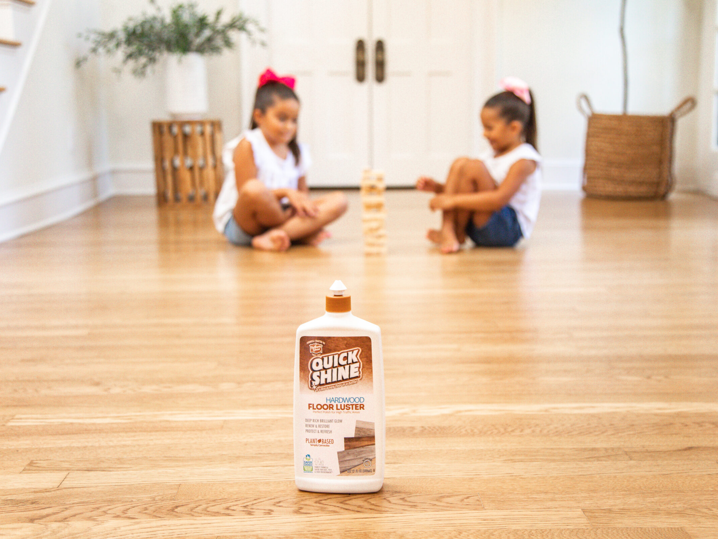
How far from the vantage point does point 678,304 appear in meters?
1.97

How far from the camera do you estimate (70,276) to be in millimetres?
2398

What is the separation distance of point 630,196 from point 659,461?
354 centimetres

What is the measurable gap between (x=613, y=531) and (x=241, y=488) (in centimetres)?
44

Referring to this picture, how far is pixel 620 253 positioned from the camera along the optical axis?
106 inches

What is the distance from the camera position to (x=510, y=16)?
4842 mm

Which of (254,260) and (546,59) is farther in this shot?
(546,59)

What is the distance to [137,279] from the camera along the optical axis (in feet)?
7.72

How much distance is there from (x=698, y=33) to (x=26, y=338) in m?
4.38

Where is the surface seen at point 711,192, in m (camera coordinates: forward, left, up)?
(4.53, -2.01, 0.44)

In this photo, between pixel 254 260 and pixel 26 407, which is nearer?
pixel 26 407

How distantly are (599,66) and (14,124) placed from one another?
3.33m

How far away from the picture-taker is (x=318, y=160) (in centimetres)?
500

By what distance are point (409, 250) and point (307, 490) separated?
1.87 m

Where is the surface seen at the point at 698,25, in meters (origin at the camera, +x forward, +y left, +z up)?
(4.74, -2.02, 1.45)

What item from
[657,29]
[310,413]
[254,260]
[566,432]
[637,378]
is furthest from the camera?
[657,29]

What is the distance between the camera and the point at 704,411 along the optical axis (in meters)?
1.25

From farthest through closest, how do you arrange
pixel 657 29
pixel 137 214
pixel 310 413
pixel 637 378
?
1. pixel 657 29
2. pixel 137 214
3. pixel 637 378
4. pixel 310 413

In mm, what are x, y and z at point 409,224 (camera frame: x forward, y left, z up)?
(3484, -220, 197)

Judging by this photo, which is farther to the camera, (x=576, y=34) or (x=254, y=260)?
(x=576, y=34)

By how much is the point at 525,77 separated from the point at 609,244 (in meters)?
2.25

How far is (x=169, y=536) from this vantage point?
2.90ft

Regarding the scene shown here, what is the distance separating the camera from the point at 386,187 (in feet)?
16.6
